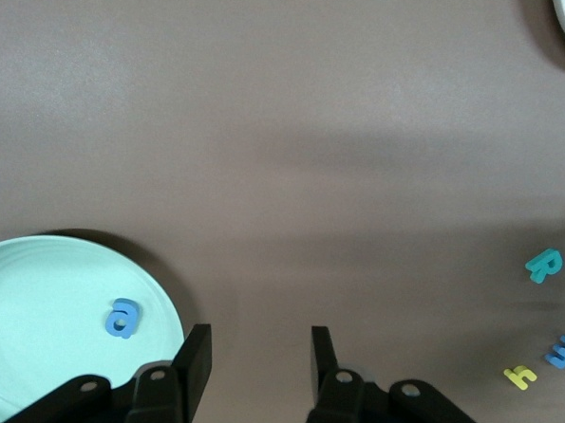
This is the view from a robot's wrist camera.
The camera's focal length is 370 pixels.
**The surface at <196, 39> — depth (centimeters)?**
28.1 centimeters from the camera.

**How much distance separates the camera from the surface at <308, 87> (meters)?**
Roughly 0.303 meters.

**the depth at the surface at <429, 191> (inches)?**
It's roughly 13.6 inches from the lens.

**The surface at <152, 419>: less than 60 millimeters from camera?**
no

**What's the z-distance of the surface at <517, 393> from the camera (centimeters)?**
About 43.0 centimeters from the camera.

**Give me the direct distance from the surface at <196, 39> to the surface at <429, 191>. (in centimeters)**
It's about 24.1 centimeters.

